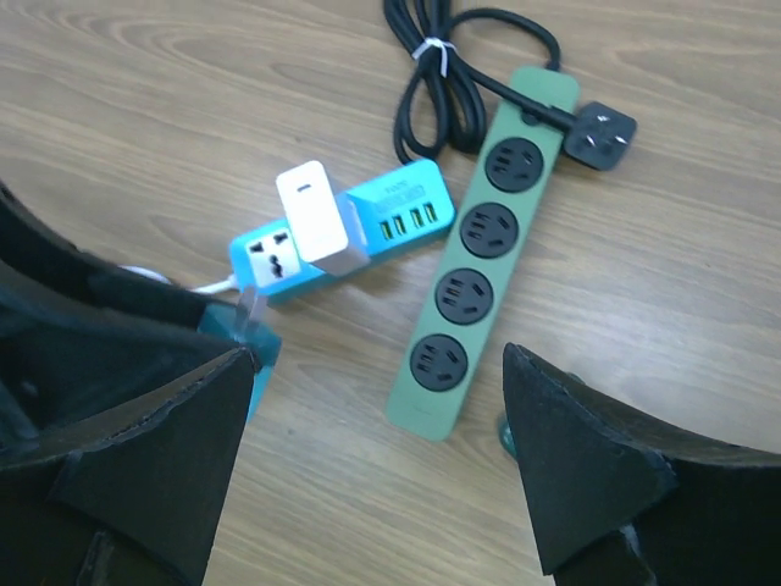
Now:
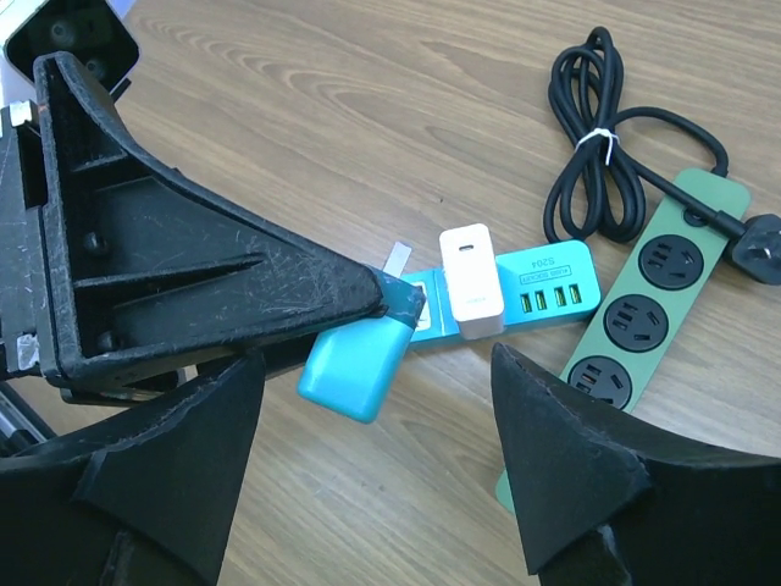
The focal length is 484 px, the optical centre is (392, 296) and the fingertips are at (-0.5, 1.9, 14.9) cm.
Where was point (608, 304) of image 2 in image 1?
[462, 217]
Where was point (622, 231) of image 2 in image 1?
[468, 141]
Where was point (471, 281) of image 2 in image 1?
[316, 219]
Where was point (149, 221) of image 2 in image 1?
out of view
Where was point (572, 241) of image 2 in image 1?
[421, 160]
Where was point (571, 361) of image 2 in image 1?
[437, 278]
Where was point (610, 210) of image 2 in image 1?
[458, 121]
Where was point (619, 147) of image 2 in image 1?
[456, 55]
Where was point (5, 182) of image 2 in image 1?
out of view
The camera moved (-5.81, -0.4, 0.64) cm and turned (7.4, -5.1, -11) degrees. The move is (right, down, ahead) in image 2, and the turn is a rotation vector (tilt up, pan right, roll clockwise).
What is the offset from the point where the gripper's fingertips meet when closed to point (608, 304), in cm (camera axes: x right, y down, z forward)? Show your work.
Same point in image 1: (462, 217)
Lens distortion: small
With the camera's turn undone = (462, 217) rotated by (-7.4, 5.1, 11) degrees = (513, 298)
Parallax in x = 513 - 608 = -95 px
Pixels from centre = 513 - 392 = 121 px
Depth = (focal length * move right - pixels from centre * move ahead) / parallax = (484 * (-5.81) - 121 * 0.64) / (-95) = (-2812.04 - 77.44) / (-95) = -2889.48 / (-95) = 30.4 cm
Right of the camera = (x - centre x) * depth / focal length = (608 - 392) * 30.4 / 484 = 13.6 cm
Down from the camera = (y - centre y) * depth / focal length = (304 - 296) * 30.4 / 484 = 0.5 cm
From the fingertips = (right, down, depth) - fingertips = (13.6, 0.5, 30.4) - (-0.5, 1.9, 14.9) = (14.1, -1.4, 15.5) cm
Between the fingers? no
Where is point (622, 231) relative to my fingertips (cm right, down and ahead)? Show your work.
Same point in image 1: (468, 141)
Lens distortion: small
With the camera's turn undone = (468, 141) rotated by (-7.4, 5.1, 11) degrees = (532, 226)
Parallax in x = 532 - 622 = -90 px
Pixels from centre = 532 - 392 = 140 px
Depth = (focal length * move right - pixels from centre * move ahead) / parallax = (484 * (-5.81) - 140 * 0.64) / (-90) = (-2812.04 - 89.6) / (-90) = -2901.64 / (-90) = 32.2 cm
Right of the camera = (x - centre x) * depth / focal length = (622 - 392) * 32.2 / 484 = 15.3 cm
Down from the camera = (y - centre y) * depth / focal length = (231 - 296) * 32.2 / 484 = -4.3 cm
From the fingertips = (right, down, depth) - fingertips = (15.3, -4.3, 32.2) - (-0.5, 1.9, 14.9) = (15.8, -6.2, 17.3) cm
Between the fingers? no
